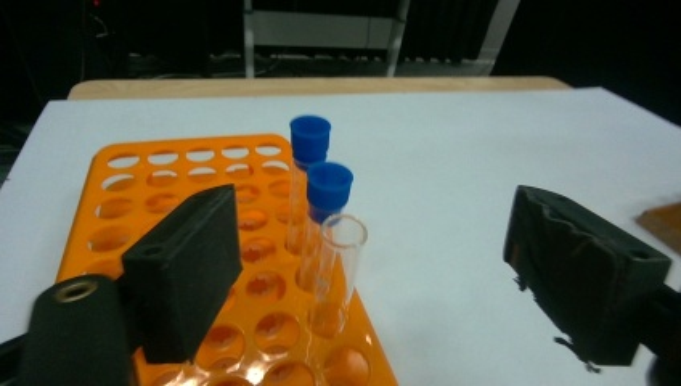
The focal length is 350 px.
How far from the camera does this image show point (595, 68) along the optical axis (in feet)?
3.68

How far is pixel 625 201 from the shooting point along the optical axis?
13.61 inches

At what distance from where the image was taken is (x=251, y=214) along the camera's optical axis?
0.645 ft

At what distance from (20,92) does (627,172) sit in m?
1.54

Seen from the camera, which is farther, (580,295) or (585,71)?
(585,71)

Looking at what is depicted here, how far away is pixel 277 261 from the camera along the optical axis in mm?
172

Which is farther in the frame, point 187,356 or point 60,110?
point 60,110

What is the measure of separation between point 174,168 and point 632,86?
128.2 cm

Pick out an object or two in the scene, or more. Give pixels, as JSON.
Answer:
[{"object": "uncapped glass tube", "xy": [334, 272]}]

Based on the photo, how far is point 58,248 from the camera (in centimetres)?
21.7

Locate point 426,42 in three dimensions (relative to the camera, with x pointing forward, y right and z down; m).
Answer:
(2.375, 0.585, -1.032)

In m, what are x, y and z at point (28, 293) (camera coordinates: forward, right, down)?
(0.193, -0.174, 0.055)

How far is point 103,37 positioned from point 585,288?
6.235ft

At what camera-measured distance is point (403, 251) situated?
0.832 ft

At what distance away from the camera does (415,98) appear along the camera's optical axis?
466 mm

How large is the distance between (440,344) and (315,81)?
1.358 ft

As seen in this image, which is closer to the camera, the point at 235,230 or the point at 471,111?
the point at 235,230

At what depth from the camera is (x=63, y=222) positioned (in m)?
0.23
